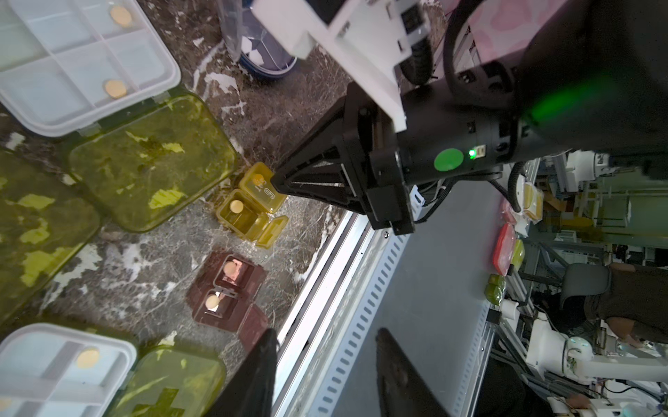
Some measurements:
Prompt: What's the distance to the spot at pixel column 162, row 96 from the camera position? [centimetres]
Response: ~17.4 centimeters

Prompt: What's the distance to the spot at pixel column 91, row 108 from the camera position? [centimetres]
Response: ~14.9 centimeters

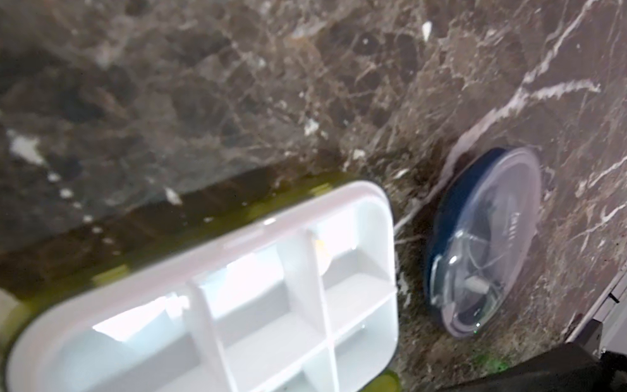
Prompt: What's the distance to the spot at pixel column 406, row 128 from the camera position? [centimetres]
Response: ~14.4 centimeters

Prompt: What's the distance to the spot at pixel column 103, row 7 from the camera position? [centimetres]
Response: ~9.1 centimeters

